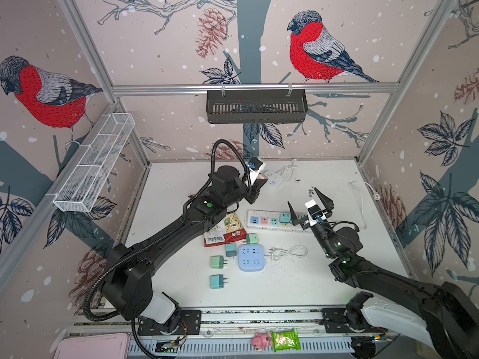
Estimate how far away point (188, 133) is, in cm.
114.3
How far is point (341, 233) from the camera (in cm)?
59.8
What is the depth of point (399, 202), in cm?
96.7
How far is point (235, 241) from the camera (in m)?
0.921
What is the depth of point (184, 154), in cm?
124.8
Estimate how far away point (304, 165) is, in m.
1.183
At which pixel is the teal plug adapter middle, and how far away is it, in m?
(230, 248), 0.901 m
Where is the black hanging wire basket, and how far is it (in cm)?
(223, 106), 95.6 cm
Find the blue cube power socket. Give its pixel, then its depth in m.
(251, 258), 0.891 m
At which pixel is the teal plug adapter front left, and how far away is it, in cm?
(218, 279), 81.9 cm
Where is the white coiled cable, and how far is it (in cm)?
(297, 250), 90.5 cm
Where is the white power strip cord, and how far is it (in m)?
(376, 196), 1.105 m
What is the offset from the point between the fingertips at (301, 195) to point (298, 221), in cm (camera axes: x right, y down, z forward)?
-2.4, 7.4, -6.0
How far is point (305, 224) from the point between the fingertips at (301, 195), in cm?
10.2
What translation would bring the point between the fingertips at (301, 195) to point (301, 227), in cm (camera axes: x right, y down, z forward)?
-1.5, 9.4, -5.6
